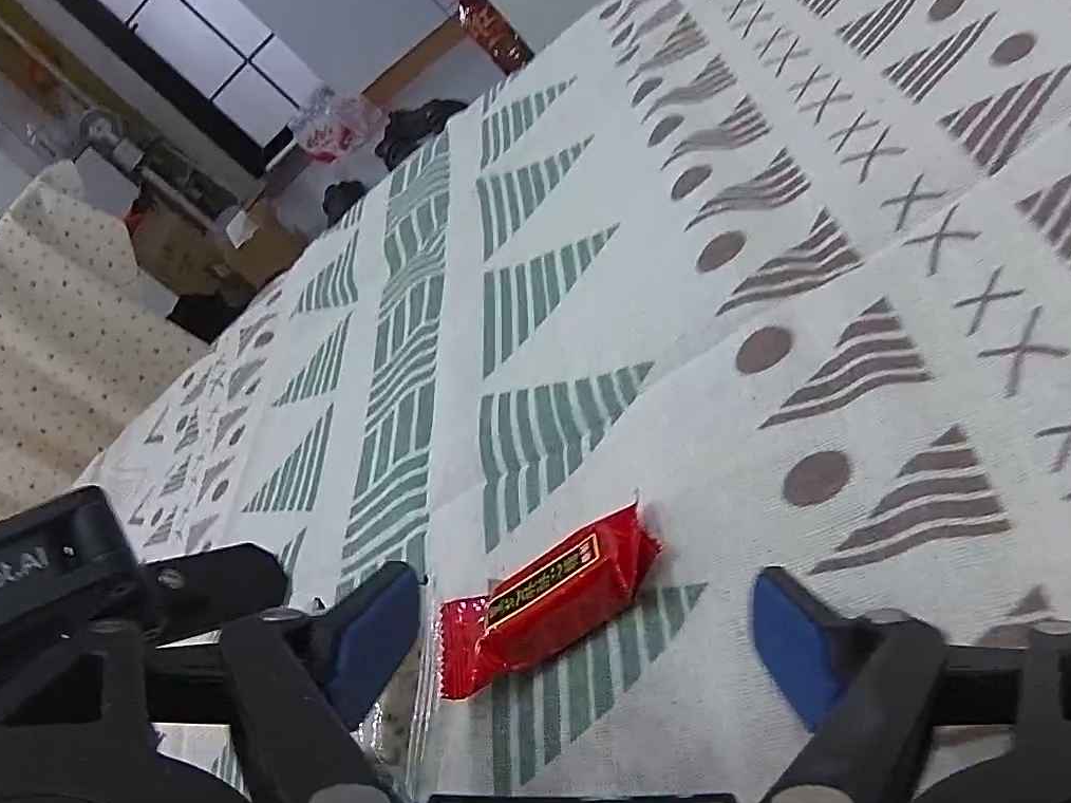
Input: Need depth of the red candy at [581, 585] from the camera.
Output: 18.8 cm.
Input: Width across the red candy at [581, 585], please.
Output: I'd put it at 2.4 cm.
